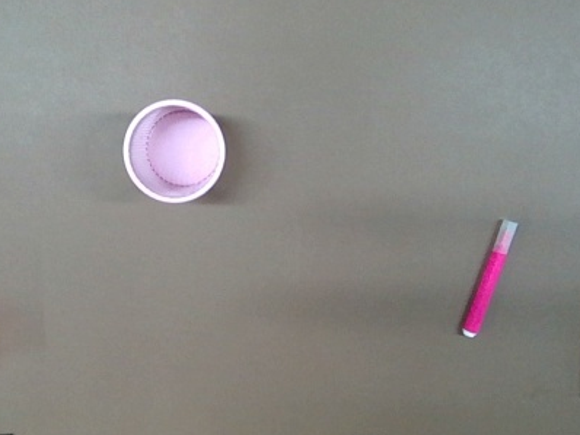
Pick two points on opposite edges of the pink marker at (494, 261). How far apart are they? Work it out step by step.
True size ≈ 13.3 cm
Edges: (468, 337), (509, 221)
Apparent size = √((509 - 468)² + (337 - 221)²) = 123 px
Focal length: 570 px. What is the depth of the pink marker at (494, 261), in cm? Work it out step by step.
Depth = focal length × true size / apparent size = 570 × 13.3 / 123 = 61.6 cm
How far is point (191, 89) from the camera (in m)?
0.58
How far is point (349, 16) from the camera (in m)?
0.56
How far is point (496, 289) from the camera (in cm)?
62.0
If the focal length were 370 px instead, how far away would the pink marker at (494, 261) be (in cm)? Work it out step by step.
Depth = focal length × true size / apparent size = 370 × 13.3 / 123 = 40.0 cm
